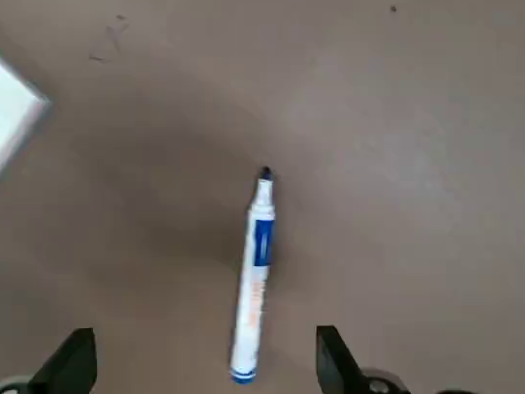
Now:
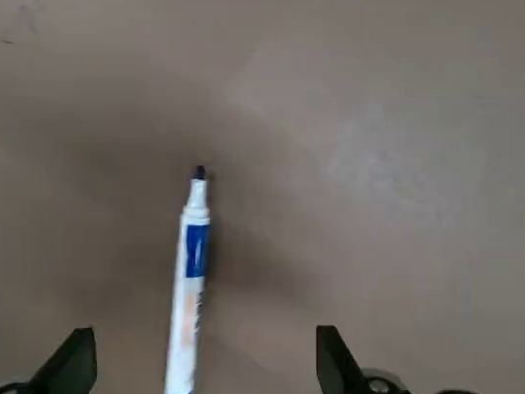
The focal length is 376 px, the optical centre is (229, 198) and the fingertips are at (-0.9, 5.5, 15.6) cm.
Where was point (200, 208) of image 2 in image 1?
[267, 205]
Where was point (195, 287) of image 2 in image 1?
[260, 274]
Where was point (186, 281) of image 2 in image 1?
[253, 269]
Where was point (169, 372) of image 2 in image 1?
[235, 348]
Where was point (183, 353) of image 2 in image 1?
[249, 333]
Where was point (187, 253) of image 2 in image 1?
[255, 244]
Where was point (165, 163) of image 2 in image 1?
[234, 164]
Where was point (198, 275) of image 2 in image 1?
[263, 264]
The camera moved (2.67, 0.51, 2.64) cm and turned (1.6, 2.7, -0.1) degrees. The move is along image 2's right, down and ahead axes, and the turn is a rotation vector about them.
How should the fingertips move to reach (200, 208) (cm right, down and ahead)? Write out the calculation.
Same point in image 1: (267, 205)
Lens distortion: small
Corrected for the turn = (267, 205) rotated by (-1.6, -2.7, 0.1) degrees = (249, 216)
Disparity in x = 249 − 200 = 49 px
Pixels from centre = 249 − 229 = 20 px
Depth = (focal length × move right − pixels from centre × move ahead) ÷ disparity = (376 × 2.67 − 20 × 2.64) ÷ 49 = (1003.92 − 52.8) ÷ 49 = 951.12 ÷ 49 = 19.4 cm
Right of the camera = (x − centre x) × depth ÷ focal length = (200 − 229) × 19.4 ÷ 376 = -1.5 cm
Down from the camera = (y − centre y) × depth ÷ focal length = (208 − 198) × 19.4 ÷ 376 = 0.5 cm
Offset = (right, down, depth) − fingertips = (-1.5, 0.5, 19.4) − (-0.9, 5.5, 15.6) = (-0.6, -5.0, 3.8) cm
Between the fingers? no
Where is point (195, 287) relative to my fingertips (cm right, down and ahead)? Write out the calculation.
Same point in image 1: (260, 274)
Lens distortion: small
Corrected for the turn = (260, 274) rotated by (-1.6, -2.7, 0.1) degrees = (242, 285)
Disparity in x = 242 − 195 = 47 px
Pixels from centre = 242 − 229 = 13 px
Depth = (focal length × move right − pixels from centre × move ahead) ÷ disparity = (376 × 2.67 − 13 × 2.64) ÷ 47 = (1003.92 − 34.32) ÷ 47 = 969.6 ÷ 47 = 20.6 cm
Right of the camera = (x − centre x) × depth ÷ focal length = (195 − 229) × 20.6 ÷ 376 = -1.9 cm
Down from the camera = (y − centre y) × depth ÷ focal length = (287 − 198) × 20.6 ÷ 376 = 4.9 cm
Offset = (right, down, depth) − fingertips = (-1.9, 4.9, 20.6) − (-0.9, 5.5, 15.6) = (-1.0, -0.6, 5.0) cm
Between the fingers? no
